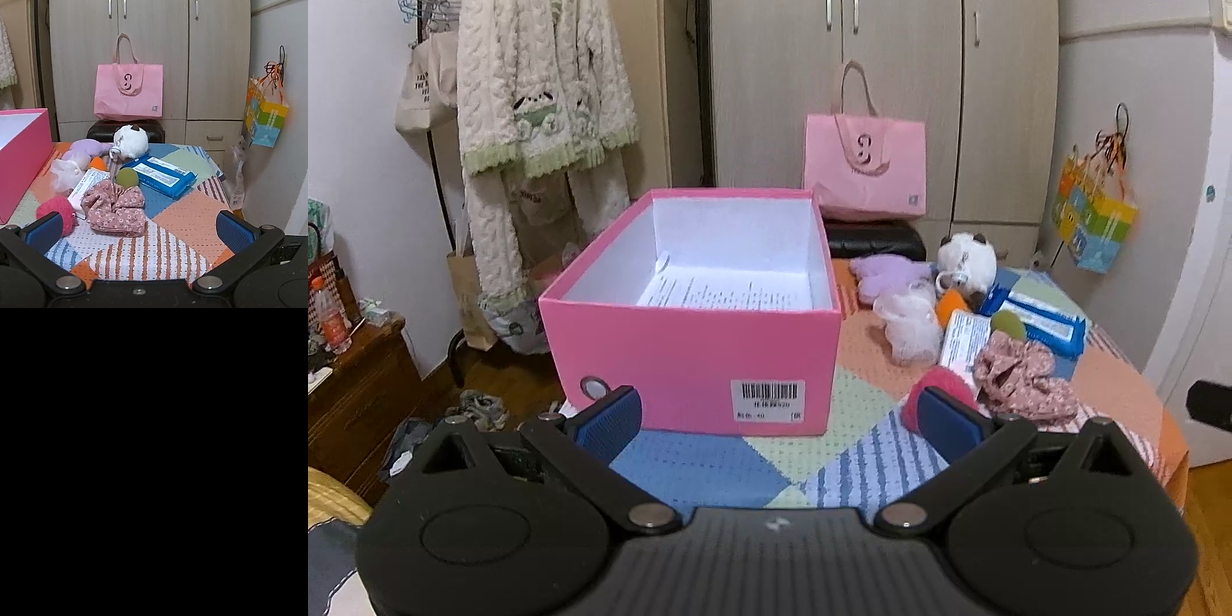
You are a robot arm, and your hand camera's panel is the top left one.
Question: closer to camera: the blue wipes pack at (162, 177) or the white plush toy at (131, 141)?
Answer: the blue wipes pack

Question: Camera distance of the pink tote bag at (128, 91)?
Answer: 106.8 cm

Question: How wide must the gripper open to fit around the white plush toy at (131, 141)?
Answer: 7.4 cm

